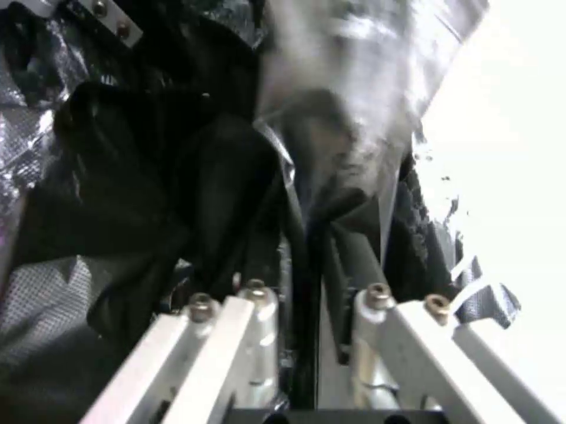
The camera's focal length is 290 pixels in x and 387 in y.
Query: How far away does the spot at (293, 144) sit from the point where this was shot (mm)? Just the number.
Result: 114
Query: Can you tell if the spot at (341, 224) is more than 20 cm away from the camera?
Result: No.
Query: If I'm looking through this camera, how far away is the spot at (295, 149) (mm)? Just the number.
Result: 114
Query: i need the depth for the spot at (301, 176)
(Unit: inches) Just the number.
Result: 5
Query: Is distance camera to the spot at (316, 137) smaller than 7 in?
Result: Yes.
